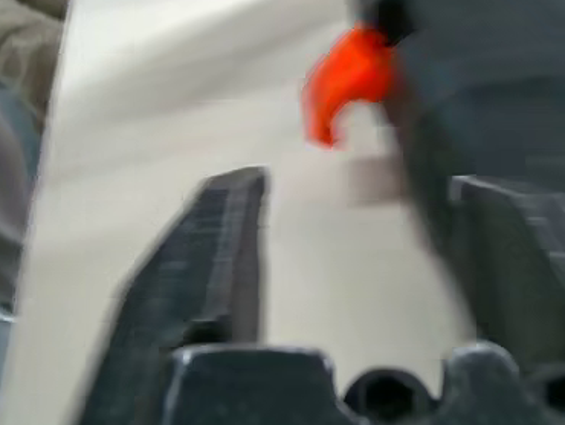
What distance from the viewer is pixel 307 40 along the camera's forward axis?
333 millimetres

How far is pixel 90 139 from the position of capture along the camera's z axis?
0.300 metres

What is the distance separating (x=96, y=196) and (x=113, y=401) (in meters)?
0.209

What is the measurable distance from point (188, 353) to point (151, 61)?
307 millimetres

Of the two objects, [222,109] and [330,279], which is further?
[222,109]

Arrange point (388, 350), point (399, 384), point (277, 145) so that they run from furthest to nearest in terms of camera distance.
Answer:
point (277, 145) > point (388, 350) > point (399, 384)

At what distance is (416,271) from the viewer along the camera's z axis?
0.200 m

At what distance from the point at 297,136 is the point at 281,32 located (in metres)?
0.104

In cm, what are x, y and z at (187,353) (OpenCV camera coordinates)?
(-1.0, 1.5, 6.7)

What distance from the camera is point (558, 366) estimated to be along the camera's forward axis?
6.4cm

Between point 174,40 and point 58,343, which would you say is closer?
point 58,343

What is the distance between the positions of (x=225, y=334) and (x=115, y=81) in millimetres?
291

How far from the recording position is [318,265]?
8.32 inches

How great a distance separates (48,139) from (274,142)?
0.391 ft

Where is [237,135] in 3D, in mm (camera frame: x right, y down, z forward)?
(-20, -36, 279)

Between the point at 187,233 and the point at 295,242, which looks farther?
the point at 295,242

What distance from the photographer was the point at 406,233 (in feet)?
0.697

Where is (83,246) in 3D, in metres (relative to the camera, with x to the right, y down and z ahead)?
(-0.078, 0.013, 0.244)

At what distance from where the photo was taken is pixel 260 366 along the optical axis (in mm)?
65

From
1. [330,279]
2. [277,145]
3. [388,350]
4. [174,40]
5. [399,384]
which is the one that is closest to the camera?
[399,384]

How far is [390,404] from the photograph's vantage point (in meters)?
0.066

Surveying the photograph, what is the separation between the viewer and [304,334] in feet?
0.629

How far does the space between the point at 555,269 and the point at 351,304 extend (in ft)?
0.411
